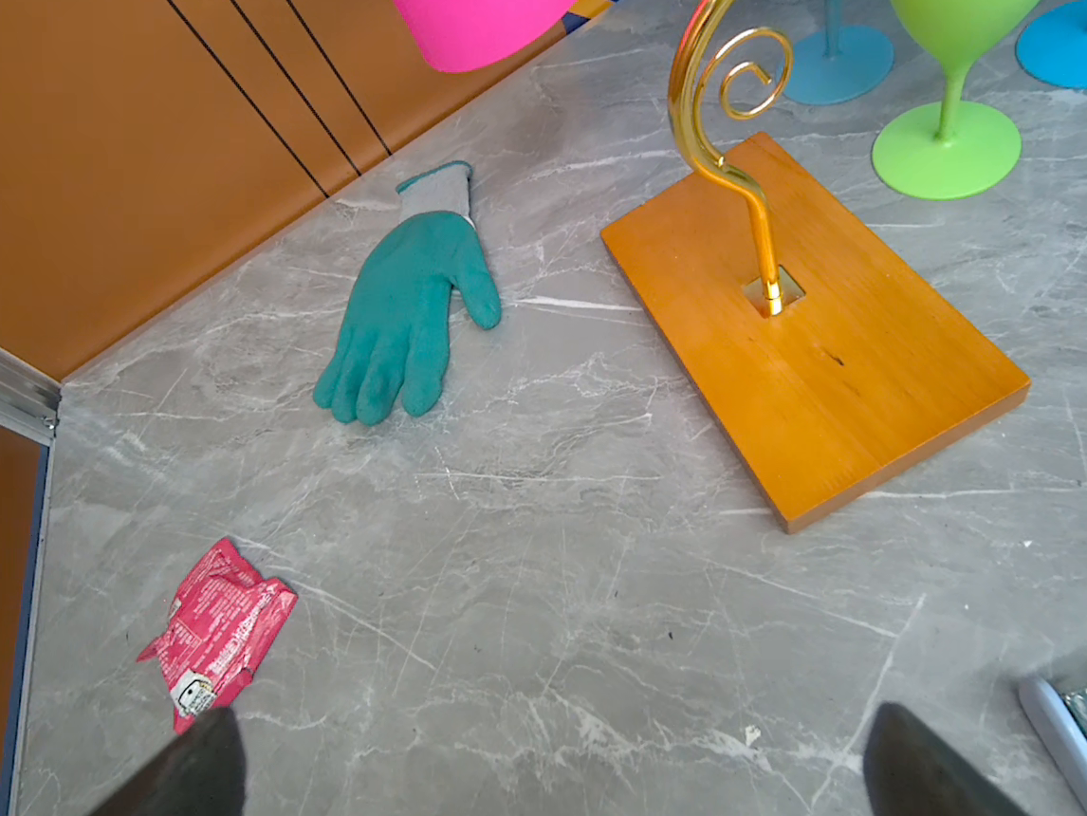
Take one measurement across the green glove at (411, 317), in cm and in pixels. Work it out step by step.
Real size: about 15.3 cm
Endpoints: (335, 415), (475, 235)
Apparent size = sqrt((475 - 335)^2 + (415 - 235)^2) = 228 px
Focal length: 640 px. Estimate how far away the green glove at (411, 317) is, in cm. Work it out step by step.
Depth = focal length * real size / apparent size = 640 * 15.3 / 228 = 42.9 cm
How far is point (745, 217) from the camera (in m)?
0.377
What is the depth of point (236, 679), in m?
0.363
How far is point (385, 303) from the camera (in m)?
0.454
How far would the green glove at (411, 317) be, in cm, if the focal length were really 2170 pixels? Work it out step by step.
Depth = focal length * real size / apparent size = 2170 * 15.3 / 228 = 145.6 cm
